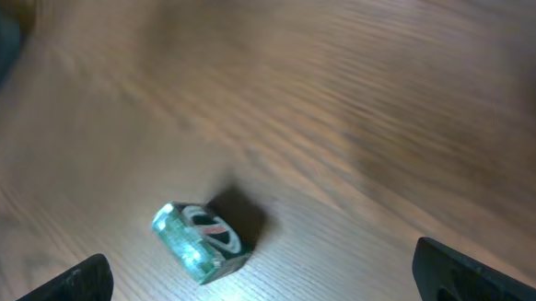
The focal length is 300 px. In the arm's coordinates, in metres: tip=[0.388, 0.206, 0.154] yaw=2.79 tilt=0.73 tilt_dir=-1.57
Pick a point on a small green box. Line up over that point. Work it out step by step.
Small green box: pixel (203, 240)
Going straight down, the gripper lands at: (310, 254)
Error right in the image ≈ -0.066 m
Error up in the image ≈ 0.010 m
Image right, in the arm's axes = (cos(yaw), sin(yaw)) = (cos(2.79), sin(2.79)) = (-0.939, 0.344)
Image up, in the arm's axes = (-sin(yaw), cos(yaw)) = (-0.344, -0.939)
Move = error right · image right + error up · image up = -0.066 · (-0.939, 0.344) + 0.010 · (-0.344, -0.939) = (0.059, -0.032) m
Goal = tip + move = (0.388, 0.206) + (0.059, -0.032) = (0.447, 0.174) m
Distance to move = √(0.059² + (-0.032)²) = 0.067 m
Lined up to begin with (within 0.02 m)? 0.067 ≥ 0.02, so no
